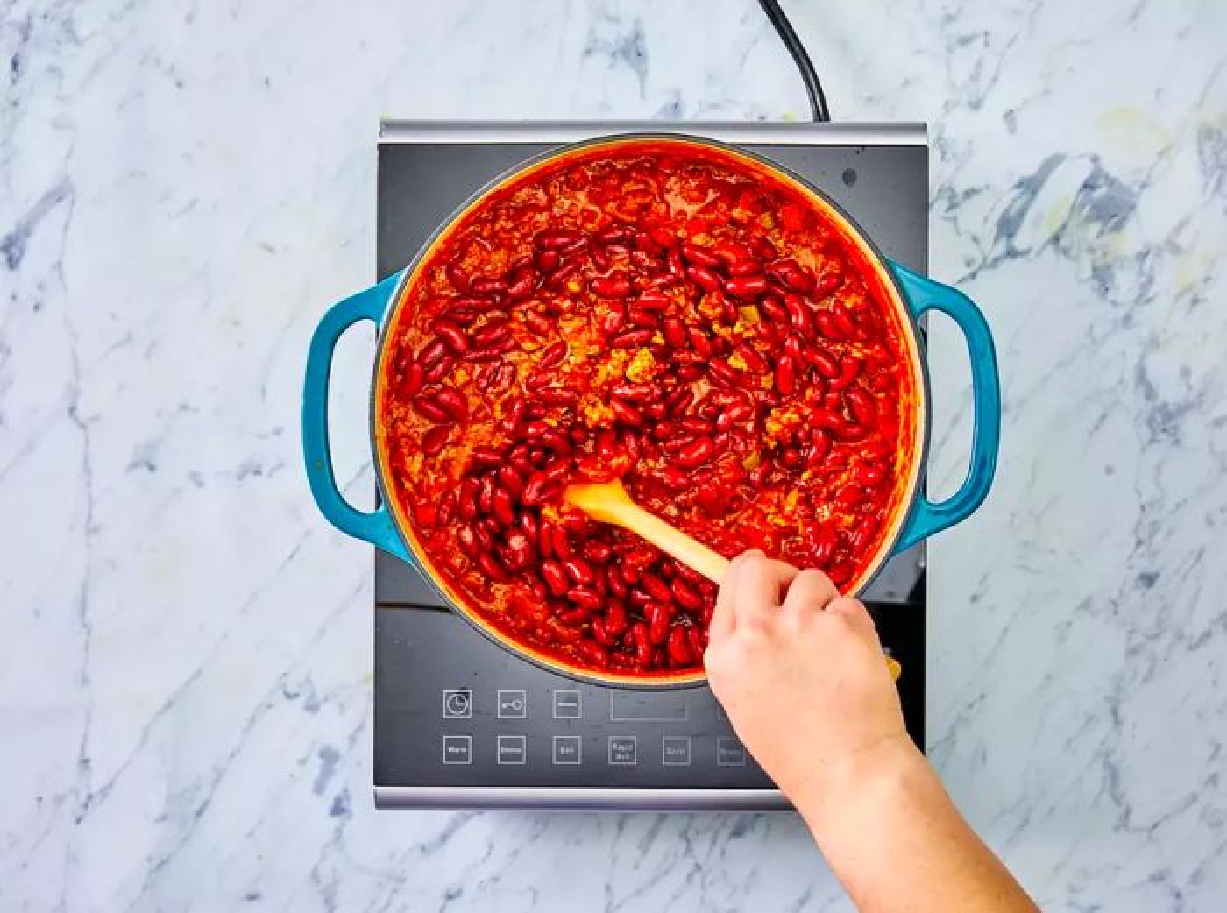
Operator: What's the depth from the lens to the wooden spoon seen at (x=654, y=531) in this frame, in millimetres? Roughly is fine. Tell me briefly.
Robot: Around 902 millimetres.
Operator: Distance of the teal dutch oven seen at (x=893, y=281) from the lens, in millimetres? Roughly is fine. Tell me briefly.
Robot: About 882 millimetres from the camera.
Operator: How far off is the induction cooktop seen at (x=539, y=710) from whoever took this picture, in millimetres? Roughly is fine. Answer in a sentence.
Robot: It's roughly 978 millimetres from the lens.
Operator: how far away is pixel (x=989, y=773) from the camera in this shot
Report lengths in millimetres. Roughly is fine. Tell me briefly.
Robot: Maybe 1043 millimetres.
